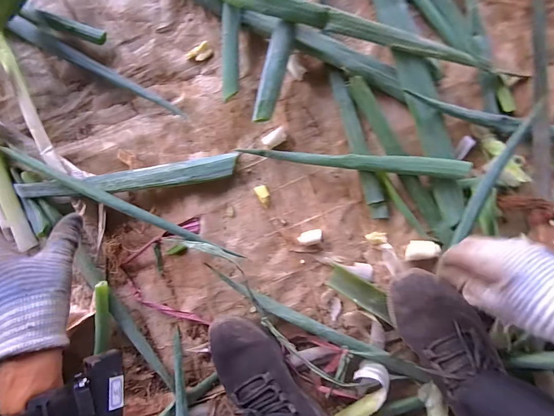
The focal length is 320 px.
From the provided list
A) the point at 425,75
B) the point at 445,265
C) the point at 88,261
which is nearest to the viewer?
the point at 445,265

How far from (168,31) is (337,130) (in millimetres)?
280

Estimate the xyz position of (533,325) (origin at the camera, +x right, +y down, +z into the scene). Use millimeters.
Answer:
(227, 104, 302)

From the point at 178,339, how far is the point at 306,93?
409 millimetres

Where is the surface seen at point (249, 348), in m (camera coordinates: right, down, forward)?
(-0.039, 0.189, 0.429)

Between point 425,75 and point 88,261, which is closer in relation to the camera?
point 425,75

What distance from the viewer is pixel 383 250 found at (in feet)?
1.483

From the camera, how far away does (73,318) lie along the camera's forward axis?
18.15 inches

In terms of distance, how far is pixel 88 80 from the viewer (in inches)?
17.73

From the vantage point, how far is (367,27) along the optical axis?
39.8 cm

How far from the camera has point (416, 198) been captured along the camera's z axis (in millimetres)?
438

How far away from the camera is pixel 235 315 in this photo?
17.90 inches

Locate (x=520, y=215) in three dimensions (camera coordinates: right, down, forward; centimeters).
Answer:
(31.6, 1.0, 44.2)

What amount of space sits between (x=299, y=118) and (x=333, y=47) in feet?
0.322

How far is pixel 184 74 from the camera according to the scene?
451 mm

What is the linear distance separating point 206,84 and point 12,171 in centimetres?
31.1

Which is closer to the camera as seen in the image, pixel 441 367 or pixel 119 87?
pixel 441 367

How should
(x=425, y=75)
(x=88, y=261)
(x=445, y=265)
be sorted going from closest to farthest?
(x=445, y=265), (x=425, y=75), (x=88, y=261)

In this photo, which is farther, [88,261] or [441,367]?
[88,261]

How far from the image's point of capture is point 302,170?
450 mm

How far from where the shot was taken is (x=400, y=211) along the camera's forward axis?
1.467 ft

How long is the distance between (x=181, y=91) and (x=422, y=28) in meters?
0.338

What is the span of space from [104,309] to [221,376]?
195 millimetres
